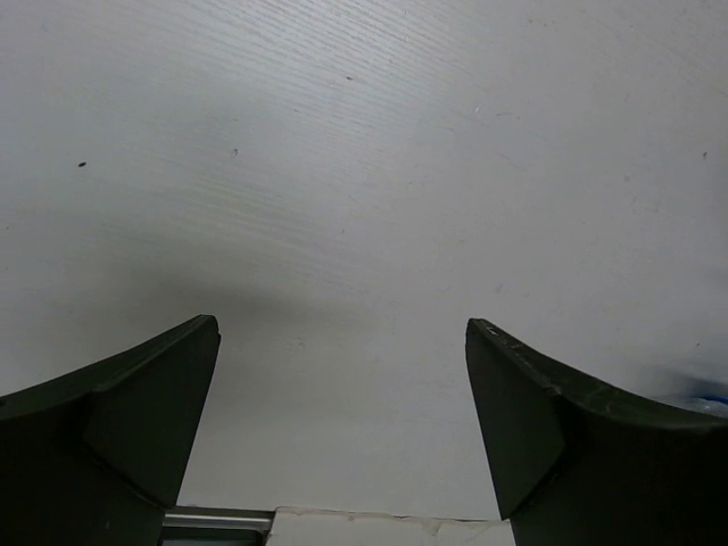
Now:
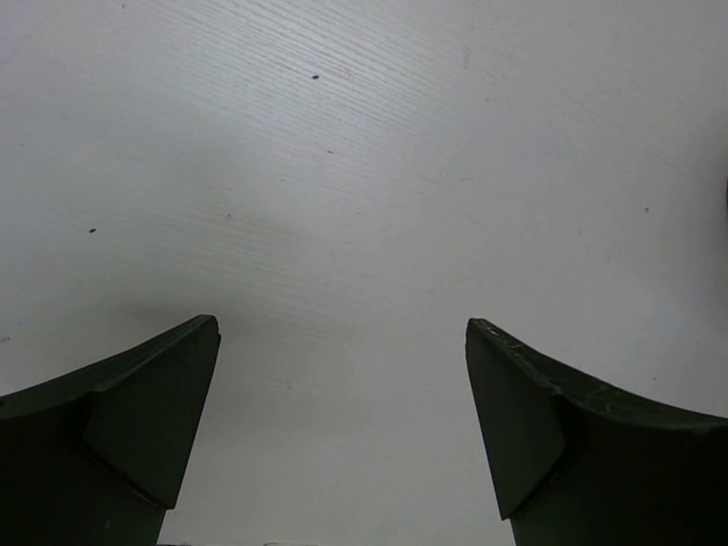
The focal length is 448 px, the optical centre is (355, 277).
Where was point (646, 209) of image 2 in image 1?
[703, 155]
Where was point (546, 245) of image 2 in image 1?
[589, 193]
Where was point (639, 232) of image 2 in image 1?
[693, 181]
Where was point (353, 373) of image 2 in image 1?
[372, 332]
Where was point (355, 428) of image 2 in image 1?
[374, 392]
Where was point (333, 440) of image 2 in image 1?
[351, 405]
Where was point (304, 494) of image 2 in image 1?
[319, 461]
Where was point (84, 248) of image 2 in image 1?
[72, 186]
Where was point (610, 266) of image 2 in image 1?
[658, 219]
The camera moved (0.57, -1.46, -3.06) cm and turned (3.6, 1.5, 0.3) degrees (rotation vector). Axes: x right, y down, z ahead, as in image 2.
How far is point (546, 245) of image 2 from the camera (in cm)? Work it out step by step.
Match in image 1: (589, 193)
Lens distortion: small
With the camera's turn undone = (589, 193) rotated by (-3.6, -1.5, -0.3) degrees = (572, 222)
Disparity in x = 572 − 546 = 26 px
Pixels from centre = 572 − 355 = 217 px
Depth = (focal length × move right − pixels from centre × move ahead) ÷ disparity = (448 × 0.57 − 217 × (-3.06)) ÷ 26 = (255.36 − (-664.02)) ÷ 26 = 919.38 ÷ 26 = 35.4 cm
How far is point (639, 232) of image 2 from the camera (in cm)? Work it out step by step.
Match in image 1: (693, 181)
Lens distortion: small
With the camera's turn undone = (693, 181) rotated by (-3.6, -1.5, -0.3) degrees = (671, 210)
Disparity in x = 671 − 639 = 32 px
Pixels from centre = 671 − 355 = 316 px
Depth = (focal length × move right − pixels from centre × move ahead) ÷ disparity = (448 × 0.57 − 316 × (-3.06)) ÷ 32 = (255.36 − (-966.96)) ÷ 32 = 1222.32 ÷ 32 = 38.2 cm
